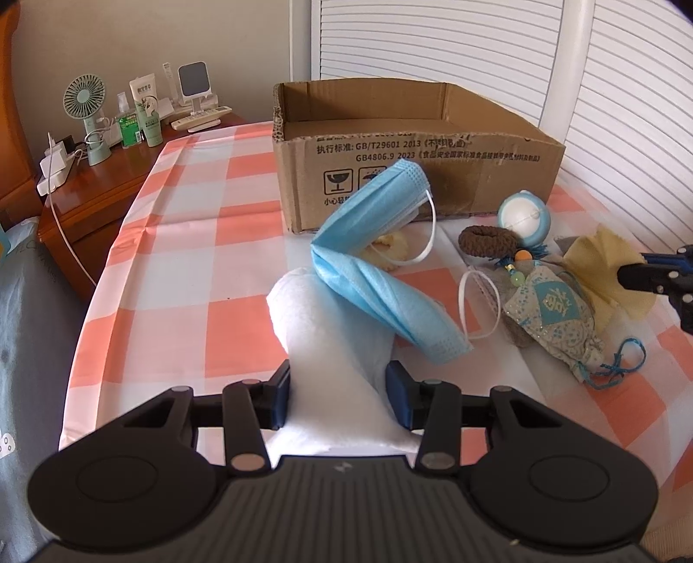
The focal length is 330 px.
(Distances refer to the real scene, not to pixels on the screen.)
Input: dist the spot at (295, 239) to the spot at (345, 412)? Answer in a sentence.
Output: The distance is about 0.156 m.
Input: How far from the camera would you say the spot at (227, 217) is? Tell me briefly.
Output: Maybe 0.254 m.
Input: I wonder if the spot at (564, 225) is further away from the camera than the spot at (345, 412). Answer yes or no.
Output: yes
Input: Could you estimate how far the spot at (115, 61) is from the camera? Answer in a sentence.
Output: The depth is 0.502 m.
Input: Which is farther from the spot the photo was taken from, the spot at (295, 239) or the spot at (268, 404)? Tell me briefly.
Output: Probably the spot at (295, 239).
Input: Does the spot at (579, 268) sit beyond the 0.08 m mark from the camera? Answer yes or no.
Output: yes
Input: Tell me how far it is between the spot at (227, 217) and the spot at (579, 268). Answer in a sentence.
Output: That's roughly 0.276 m.
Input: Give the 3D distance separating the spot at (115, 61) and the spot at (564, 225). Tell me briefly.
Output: Roughly 0.971 m.
